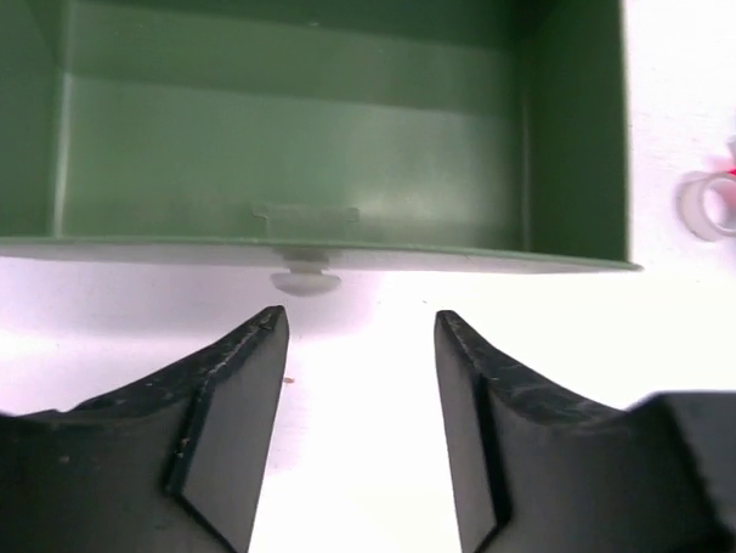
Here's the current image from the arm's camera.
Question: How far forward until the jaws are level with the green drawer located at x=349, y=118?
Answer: 8.1 cm

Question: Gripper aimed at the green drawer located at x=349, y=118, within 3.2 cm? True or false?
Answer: true

